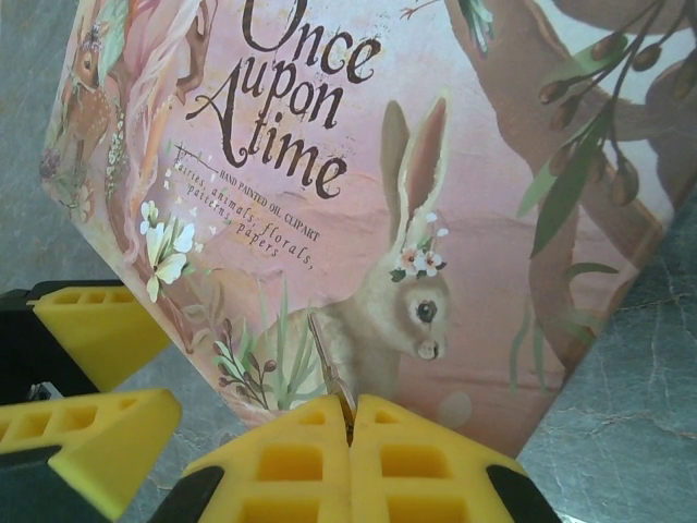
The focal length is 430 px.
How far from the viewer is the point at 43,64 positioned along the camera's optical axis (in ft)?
1.50

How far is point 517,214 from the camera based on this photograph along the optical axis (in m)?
0.08

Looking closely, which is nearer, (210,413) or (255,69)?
(255,69)

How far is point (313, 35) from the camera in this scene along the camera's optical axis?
11.2cm

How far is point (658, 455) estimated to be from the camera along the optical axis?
0.13 m

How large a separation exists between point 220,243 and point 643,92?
0.11 metres

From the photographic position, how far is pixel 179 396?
11.09 inches

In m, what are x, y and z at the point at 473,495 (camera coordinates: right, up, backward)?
(0.016, -0.032, -0.058)

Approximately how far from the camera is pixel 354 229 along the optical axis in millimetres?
102

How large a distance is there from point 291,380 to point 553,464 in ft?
0.34

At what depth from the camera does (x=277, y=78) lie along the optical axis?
118 mm

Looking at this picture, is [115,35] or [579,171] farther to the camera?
[115,35]

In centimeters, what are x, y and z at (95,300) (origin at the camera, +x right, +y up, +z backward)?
(-12.3, -2.0, -20.1)

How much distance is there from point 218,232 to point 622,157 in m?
0.10

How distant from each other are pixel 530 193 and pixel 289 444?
64mm

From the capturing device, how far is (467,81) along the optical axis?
88 millimetres

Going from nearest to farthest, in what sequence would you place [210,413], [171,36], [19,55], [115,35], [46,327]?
[171,36] → [115,35] → [46,327] → [210,413] → [19,55]
